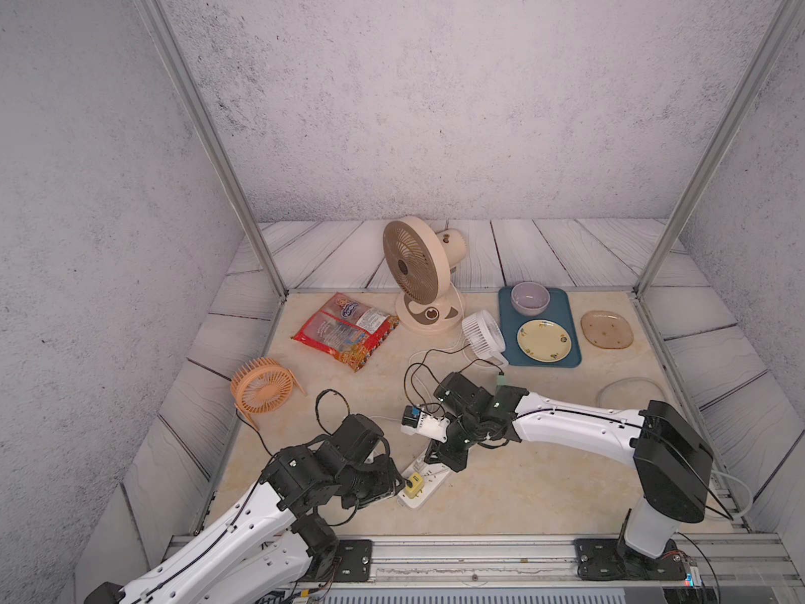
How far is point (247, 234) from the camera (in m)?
1.068
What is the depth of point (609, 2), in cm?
72.1
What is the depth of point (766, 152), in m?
0.790
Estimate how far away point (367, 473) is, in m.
0.634
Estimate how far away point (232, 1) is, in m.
0.718
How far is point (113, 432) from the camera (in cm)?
62.8
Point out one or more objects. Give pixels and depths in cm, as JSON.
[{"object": "small white fan", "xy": [483, 333], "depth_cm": 96.7}, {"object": "teal tray", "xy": [551, 338], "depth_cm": 109.5}, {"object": "red snack bag", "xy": [350, 331], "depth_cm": 107.3}, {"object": "brown glass plate", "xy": [605, 329], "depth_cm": 112.9}, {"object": "yellow round plate", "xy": [543, 341], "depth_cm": 109.3}, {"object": "purple bowl", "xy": [529, 298], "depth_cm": 116.7}]
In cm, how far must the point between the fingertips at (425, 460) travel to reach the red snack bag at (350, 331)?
44.7
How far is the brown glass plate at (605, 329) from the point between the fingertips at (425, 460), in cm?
67.7
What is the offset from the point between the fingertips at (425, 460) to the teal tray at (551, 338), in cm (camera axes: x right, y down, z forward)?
35.0, -23.5, 31.2
